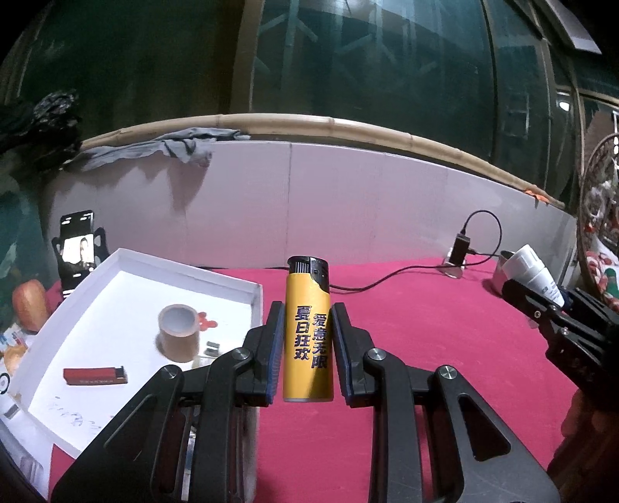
Prompt: Is the separation between point [213, 235] and the camera under 20cm? Yes or no?
Response: no

Prompt: How far is point [267, 295] from me, looking through this camera? Measure in cm.
Response: 40.3

Prompt: Is point [254, 120] at less than 80cm from the camera? Yes or no?
Response: yes

